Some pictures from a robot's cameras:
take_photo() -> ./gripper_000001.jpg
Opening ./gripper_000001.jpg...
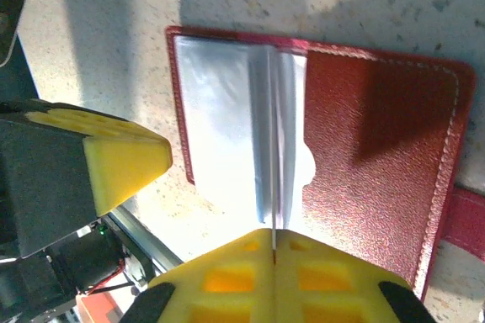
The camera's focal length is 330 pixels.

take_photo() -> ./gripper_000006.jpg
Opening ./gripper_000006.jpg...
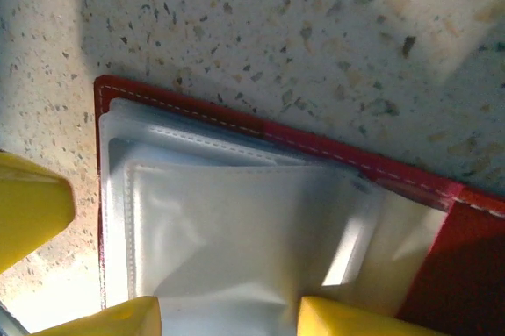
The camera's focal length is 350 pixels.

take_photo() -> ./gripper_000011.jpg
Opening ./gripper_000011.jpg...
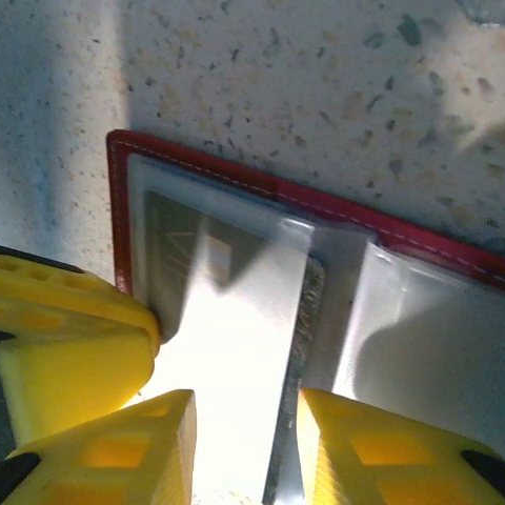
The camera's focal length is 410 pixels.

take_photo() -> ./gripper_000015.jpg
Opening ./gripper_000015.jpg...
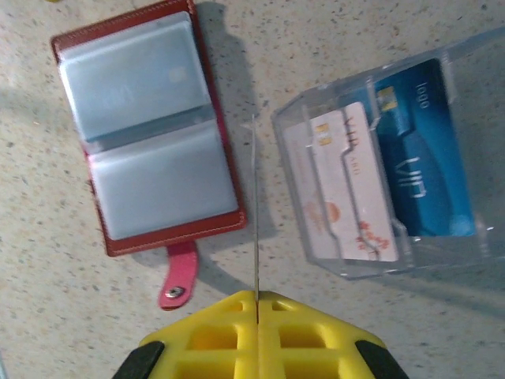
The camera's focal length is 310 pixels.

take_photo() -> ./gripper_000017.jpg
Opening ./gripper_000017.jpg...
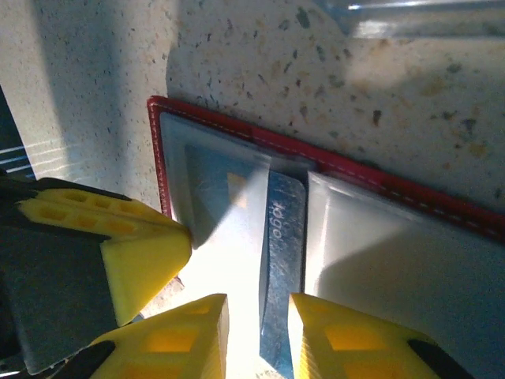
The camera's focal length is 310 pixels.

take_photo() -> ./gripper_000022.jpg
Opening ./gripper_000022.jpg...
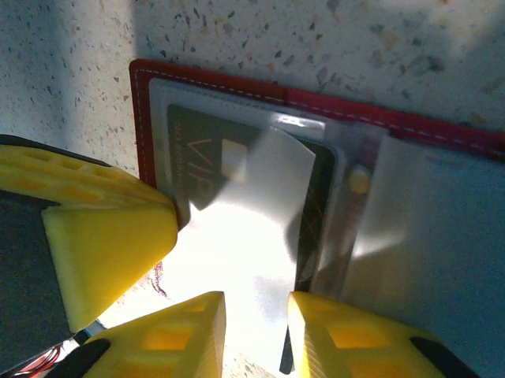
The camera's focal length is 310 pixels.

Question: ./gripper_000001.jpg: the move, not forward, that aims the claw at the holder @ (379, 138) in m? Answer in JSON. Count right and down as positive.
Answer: {"right_m": 0.036, "down_m": -0.018}

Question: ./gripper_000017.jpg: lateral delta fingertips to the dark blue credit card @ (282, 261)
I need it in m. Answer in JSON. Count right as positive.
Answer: {"right_m": 0.008}

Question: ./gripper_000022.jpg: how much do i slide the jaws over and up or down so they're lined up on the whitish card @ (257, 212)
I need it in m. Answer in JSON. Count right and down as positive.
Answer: {"right_m": -0.001, "down_m": -0.027}

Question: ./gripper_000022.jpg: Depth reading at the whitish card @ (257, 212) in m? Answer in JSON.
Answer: {"estimate_m": 0.089}

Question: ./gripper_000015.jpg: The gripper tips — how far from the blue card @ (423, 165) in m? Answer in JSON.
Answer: {"estimate_m": 0.113}

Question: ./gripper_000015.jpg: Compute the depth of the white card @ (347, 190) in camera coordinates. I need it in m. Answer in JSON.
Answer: {"estimate_m": 0.171}

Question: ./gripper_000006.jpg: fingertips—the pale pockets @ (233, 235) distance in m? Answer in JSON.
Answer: {"estimate_m": 0.021}

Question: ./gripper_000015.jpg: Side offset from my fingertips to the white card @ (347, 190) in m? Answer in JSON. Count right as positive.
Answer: {"right_m": 0.050}

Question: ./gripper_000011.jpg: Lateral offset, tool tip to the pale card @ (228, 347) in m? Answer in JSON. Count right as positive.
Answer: {"right_m": -0.005}

